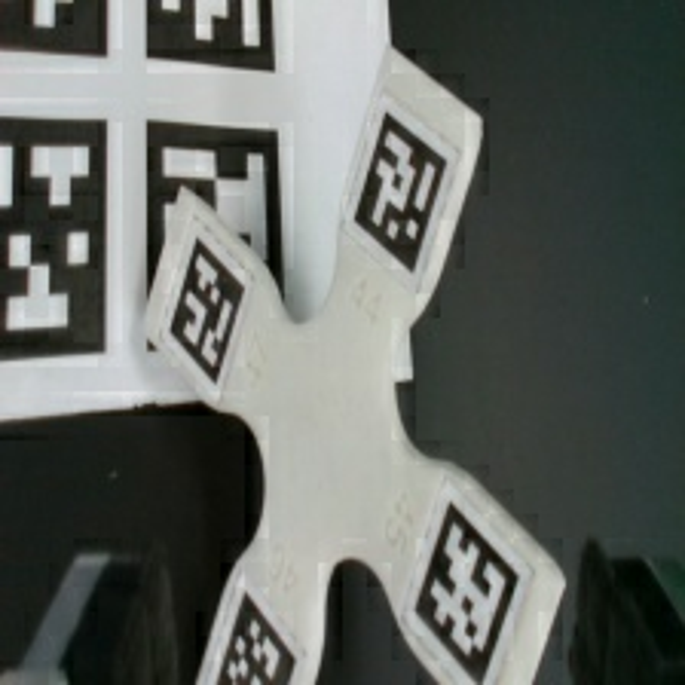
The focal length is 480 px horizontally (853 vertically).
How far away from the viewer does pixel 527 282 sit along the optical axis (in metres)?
0.208

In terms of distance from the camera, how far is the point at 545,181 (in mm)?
216

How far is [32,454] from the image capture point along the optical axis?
0.508 ft

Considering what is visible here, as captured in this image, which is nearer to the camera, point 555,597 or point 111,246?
point 555,597

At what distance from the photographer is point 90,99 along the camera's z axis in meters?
0.172

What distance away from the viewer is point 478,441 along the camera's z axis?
194 millimetres

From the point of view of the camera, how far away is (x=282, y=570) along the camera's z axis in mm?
141

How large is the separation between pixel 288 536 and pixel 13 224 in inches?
4.33

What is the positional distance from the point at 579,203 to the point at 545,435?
64mm

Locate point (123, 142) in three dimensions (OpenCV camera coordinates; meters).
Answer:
(-0.080, -0.039, 0.173)

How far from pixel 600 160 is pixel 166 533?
0.206 meters

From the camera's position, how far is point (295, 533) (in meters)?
0.141

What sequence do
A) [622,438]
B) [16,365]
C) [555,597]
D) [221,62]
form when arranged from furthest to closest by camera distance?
[622,438]
[221,62]
[16,365]
[555,597]

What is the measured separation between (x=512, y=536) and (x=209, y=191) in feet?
0.402

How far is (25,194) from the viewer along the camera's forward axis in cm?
16.3

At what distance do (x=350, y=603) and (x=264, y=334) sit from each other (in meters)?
0.066

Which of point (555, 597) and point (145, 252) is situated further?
point (145, 252)

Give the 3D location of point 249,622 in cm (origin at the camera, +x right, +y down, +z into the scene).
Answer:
(-2.9, 4.8, 14.4)

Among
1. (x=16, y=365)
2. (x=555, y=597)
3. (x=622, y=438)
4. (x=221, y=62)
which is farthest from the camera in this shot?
(x=622, y=438)

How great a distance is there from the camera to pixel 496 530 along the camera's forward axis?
0.127 m

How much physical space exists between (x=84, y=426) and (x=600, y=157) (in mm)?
224

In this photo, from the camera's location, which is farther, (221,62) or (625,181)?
(625,181)

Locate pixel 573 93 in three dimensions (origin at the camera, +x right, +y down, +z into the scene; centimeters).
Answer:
(10.5, -6.4, 22.6)
